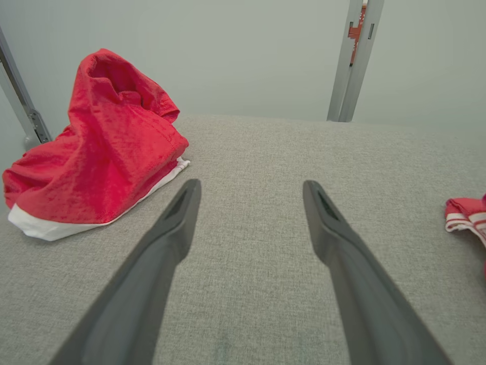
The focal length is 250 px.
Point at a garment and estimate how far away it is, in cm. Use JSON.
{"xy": [79, 180], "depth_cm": 21.3}
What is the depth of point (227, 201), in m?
0.26
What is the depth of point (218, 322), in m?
0.17
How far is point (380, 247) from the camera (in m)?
0.21
